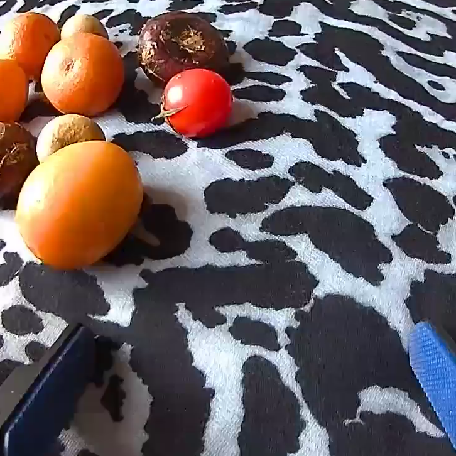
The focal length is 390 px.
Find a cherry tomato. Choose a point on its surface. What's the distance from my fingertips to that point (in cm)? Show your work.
Where the fingertips would meet: pixel (255, 321), depth ≈ 12.9 cm
Cherry tomato: pixel (197, 99), depth ≈ 14.1 cm
Forward = object depth − fingertip depth = 14.1 − 12.9 = 1.2 cm
Right of the fingertips ≈ -2.2 cm
Down from the fingertips ≈ -8.0 cm
Distance = √(forward² + right² + down²) = √(1.2² + (-2.2)² + (-8.0)²) = 8.4 cm
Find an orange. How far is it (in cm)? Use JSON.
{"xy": [78, 201], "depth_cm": 10.5}
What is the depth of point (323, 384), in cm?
10.1
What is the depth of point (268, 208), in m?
0.135
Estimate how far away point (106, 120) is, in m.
0.164
